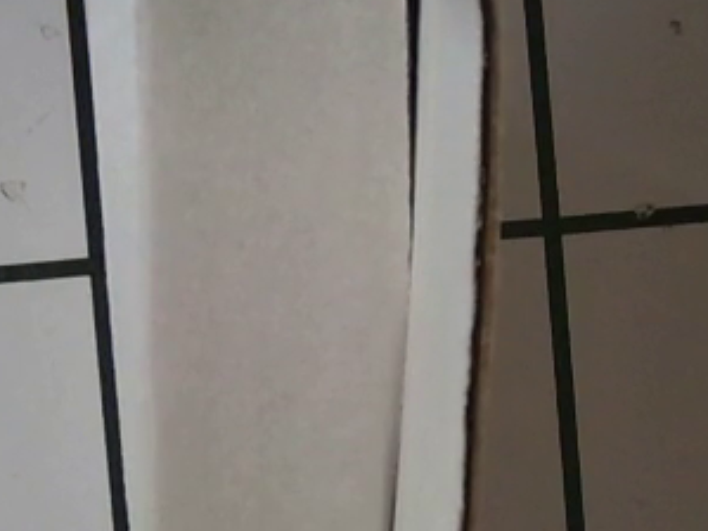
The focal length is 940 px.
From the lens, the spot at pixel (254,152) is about 6.8 centimeters away.
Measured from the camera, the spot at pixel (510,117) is 21.5 centimeters away.
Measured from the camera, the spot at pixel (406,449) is 6.6 centimeters away.
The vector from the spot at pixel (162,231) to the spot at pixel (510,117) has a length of 15.7 centimeters.
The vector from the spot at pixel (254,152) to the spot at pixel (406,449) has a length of 2.4 centimeters.
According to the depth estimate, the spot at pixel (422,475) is 6.3 centimeters from the camera.
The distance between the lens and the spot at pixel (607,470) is 21.2 centimeters.
